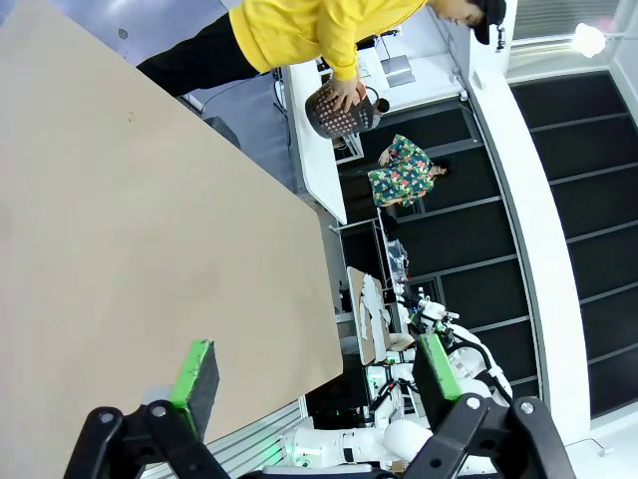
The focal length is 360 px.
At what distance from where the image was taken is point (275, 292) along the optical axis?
835 mm

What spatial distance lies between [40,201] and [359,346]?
182.2 centimetres

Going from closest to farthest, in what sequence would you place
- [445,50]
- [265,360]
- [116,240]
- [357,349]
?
[116,240] < [265,360] < [357,349] < [445,50]

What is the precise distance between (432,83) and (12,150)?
4.604 m

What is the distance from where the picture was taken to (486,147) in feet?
13.233

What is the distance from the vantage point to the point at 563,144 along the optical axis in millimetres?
3457

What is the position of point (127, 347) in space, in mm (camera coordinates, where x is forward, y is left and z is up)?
(392, 236, -126)

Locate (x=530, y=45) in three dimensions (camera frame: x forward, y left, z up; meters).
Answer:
(3.406, -2.597, 2.444)

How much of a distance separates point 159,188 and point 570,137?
450.7 centimetres

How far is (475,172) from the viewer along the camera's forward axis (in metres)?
4.177

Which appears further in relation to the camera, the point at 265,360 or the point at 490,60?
the point at 490,60

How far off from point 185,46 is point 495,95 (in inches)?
158.85

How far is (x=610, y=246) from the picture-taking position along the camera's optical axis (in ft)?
10.311

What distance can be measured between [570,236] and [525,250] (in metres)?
0.578

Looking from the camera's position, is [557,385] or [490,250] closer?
[557,385]

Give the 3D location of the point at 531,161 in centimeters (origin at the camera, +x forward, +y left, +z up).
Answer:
(360.5, -246.4, 97.2)

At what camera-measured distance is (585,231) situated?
328.3cm

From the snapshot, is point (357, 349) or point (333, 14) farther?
point (357, 349)

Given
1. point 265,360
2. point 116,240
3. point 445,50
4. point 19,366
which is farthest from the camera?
point 445,50

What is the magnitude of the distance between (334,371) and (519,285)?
356.8 cm

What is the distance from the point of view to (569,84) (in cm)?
345.4

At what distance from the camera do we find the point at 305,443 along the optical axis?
0.991 meters

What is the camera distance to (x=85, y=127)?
0.382 m
